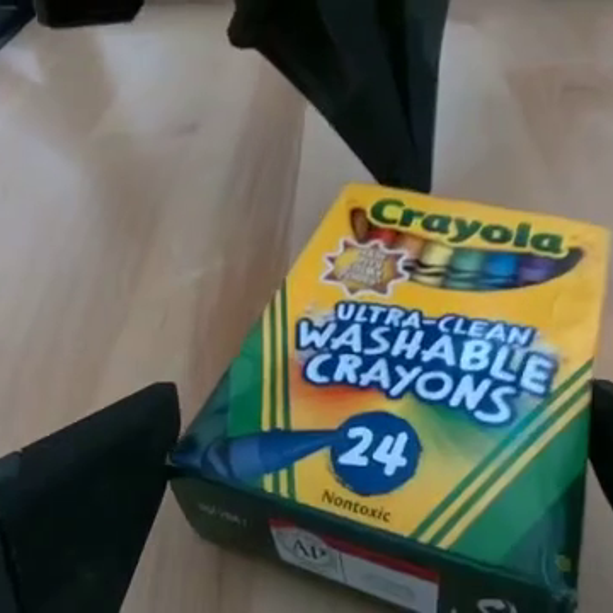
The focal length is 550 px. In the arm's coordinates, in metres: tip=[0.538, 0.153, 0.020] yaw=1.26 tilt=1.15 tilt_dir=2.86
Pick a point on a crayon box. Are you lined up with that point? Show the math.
Crayon box: pixel (380, 453)
Where the gripper would land if lowered vertically: (379, 403)
Offset right in the image ≈ -0.001 m
Offset up in the image ≈ -0.015 m
Image right, in the arm's axes = (cos(yaw), sin(yaw)) = (cos(1.26), sin(1.26)) = (0.306, 0.952)
Image up, in the arm's axes = (-sin(yaw), cos(yaw)) = (-0.952, 0.306)
Move = offset right · image right + offset up · image up = -0.001 · (0.306, 0.952) + (-0.015) · (-0.952, 0.306) = (0.014, -0.006) m
New position = tip + move = (0.538, 0.153) + (0.014, -0.006) = (0.552, 0.147) m
Distance to move = √(0.014² + (-0.006)²) = 0.015 m
Lined up (within 0.02 m)? 0.015 < 0.02, so yes
